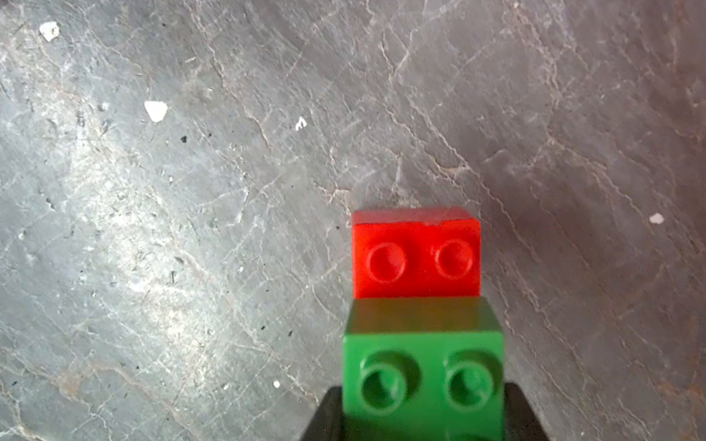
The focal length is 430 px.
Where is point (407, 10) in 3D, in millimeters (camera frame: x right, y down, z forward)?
(25, -88, 183)

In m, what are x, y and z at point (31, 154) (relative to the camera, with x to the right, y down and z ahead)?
(-0.130, -0.027, 0.196)

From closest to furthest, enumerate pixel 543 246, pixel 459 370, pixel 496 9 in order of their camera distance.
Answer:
pixel 459 370 → pixel 496 9 → pixel 543 246

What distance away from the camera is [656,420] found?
0.22m

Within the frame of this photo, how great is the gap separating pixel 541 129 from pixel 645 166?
5.9 cm

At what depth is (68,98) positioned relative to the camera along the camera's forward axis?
0.627 ft

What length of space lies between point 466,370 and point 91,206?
6.99 inches

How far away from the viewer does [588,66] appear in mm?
186

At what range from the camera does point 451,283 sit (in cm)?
10.2

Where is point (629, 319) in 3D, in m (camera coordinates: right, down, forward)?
(0.145, 0.048, 0.210)

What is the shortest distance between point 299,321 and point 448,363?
5.30 inches

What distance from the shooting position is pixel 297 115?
19.2 centimetres

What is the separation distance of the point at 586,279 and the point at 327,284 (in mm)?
130

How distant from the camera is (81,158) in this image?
0.642 feet

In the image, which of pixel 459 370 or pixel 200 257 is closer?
pixel 459 370

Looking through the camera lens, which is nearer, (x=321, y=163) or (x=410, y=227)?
(x=410, y=227)

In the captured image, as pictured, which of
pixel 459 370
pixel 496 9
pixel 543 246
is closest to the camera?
pixel 459 370

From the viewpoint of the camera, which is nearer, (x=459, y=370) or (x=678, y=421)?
(x=459, y=370)

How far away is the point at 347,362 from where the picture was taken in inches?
3.41

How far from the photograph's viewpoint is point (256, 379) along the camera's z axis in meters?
0.21

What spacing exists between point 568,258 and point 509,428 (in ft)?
0.48

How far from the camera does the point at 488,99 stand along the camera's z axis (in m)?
0.19

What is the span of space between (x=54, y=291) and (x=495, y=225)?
0.642 ft
